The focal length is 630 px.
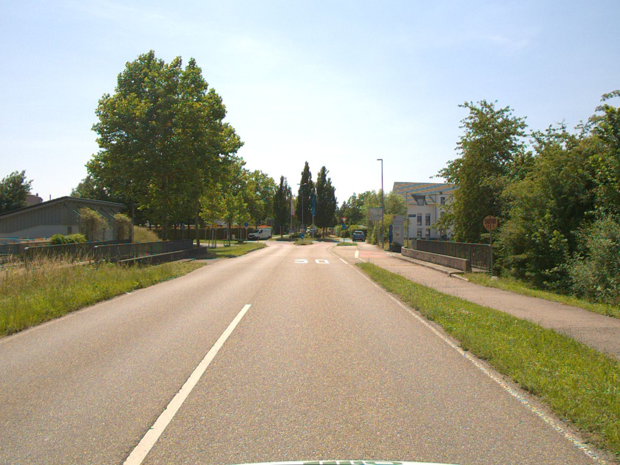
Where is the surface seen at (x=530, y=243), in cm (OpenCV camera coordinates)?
(723, 35, 2037)

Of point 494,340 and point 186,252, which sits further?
point 186,252

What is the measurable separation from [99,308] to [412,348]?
6.68m

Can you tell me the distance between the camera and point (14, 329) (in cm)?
944

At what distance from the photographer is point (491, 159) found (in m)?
33.3

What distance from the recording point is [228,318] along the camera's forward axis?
10.5 metres

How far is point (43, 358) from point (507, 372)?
17.4ft

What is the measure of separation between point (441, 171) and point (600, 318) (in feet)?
80.9

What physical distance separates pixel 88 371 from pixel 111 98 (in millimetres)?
36001

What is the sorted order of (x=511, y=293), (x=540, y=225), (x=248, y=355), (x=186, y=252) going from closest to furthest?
(x=248, y=355)
(x=511, y=293)
(x=540, y=225)
(x=186, y=252)

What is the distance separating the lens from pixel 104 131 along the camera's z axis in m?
40.9

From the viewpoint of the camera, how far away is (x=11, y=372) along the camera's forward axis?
6.79m

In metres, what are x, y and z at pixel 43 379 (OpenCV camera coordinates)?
(-2.66, 1.40, 6.30)

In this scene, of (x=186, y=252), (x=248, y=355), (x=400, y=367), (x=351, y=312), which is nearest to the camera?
(x=400, y=367)

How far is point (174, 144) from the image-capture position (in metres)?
39.2

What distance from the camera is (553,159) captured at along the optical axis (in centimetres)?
2059

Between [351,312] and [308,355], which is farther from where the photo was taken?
[351,312]

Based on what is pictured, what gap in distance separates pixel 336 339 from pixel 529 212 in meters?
14.5

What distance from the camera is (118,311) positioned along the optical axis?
11.7m

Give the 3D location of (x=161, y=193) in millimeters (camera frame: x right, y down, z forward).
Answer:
(-9123, -2292, 38438)

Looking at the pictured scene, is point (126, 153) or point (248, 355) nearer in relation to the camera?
point (248, 355)

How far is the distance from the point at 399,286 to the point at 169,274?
772cm

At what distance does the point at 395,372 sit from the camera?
6582 millimetres
